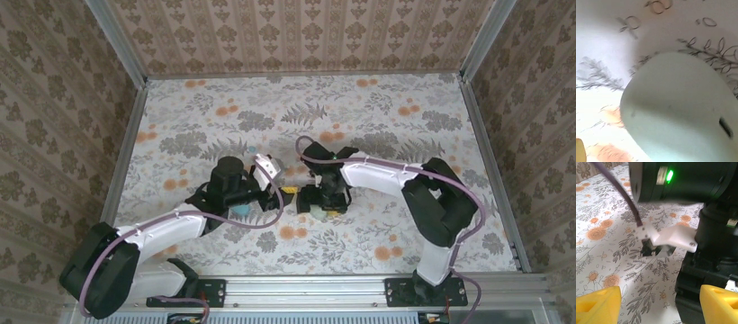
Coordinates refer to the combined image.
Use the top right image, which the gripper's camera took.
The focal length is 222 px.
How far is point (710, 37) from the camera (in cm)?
8.4
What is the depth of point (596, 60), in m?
0.106
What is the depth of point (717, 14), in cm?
7.9
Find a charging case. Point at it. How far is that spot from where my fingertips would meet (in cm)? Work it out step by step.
Where the fingertips would meet: at (670, 147), depth ≈ 9.3 cm
Charging case: at (685, 145), depth ≈ 7.8 cm
Forward = object depth - fingertip depth = 7.8 - 9.3 = -1.5 cm
Right of the fingertips ≈ 0.5 cm
Down from the fingertips ≈ -0.6 cm
Total distance = √(forward² + right² + down²) = √((-1.5)² + 0.5² + (-0.6)²) = 1.7 cm
